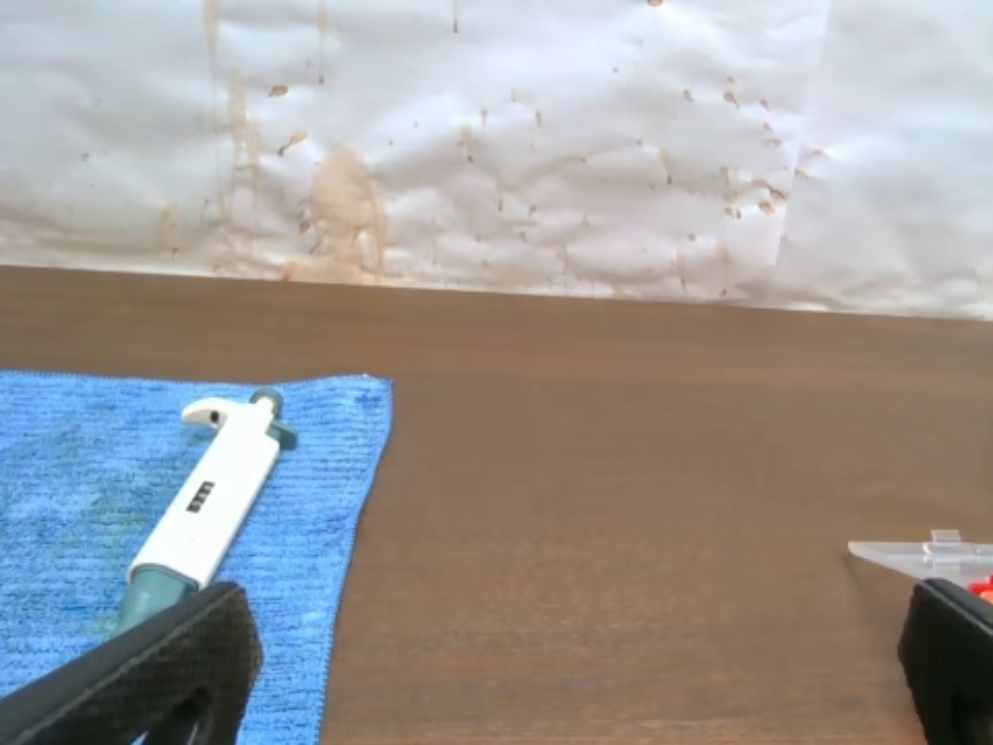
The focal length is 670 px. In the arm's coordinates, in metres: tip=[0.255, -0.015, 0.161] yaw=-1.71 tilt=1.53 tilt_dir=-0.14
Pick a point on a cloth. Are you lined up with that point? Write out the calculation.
Cloth: pixel (54, 454)
Spot straight below the gripper: below the image
Offset right in the image ≈ -0.277 m
Offset up in the image ≈ 0.212 m
Image right, in the arm's axes = (cos(yaw), sin(yaw)) = (cos(-1.71), sin(-1.71)) = (-0.139, -0.990)
Image up, in the arm's axes = (-sin(yaw), cos(yaw)) = (0.990, -0.139)
Move = offset right × image right + offset up × image up = -0.277 × (-0.139, -0.990) + 0.212 × (0.990, -0.139) = (0.248, 0.245) m
Goal = tip + move = (0.255, -0.015) + (0.248, 0.245) = (0.503, 0.230) m
Distance to move = √(0.248² + 0.245²) = 0.349 m
Lined up (within 0.02 m)? 0.349 ≥ 0.02, so no
